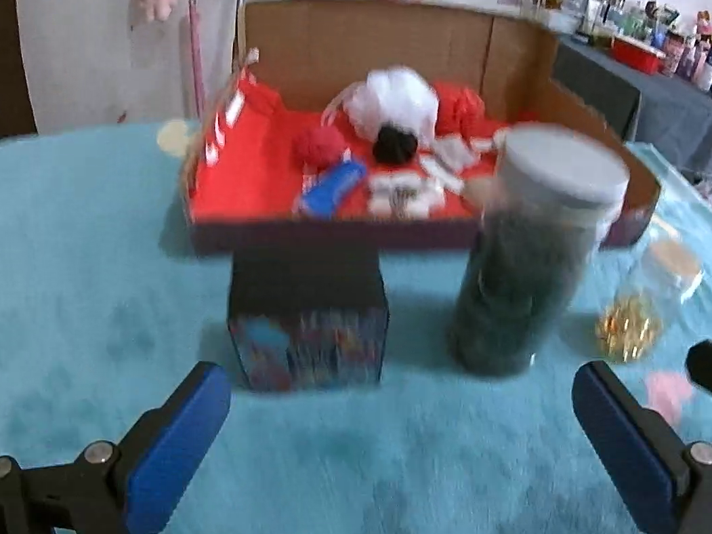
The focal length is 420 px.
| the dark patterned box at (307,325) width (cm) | 7 |
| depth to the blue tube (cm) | 32 |
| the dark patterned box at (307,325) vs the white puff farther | white puff |
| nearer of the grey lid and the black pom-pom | grey lid |
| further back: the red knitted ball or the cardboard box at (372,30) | cardboard box |
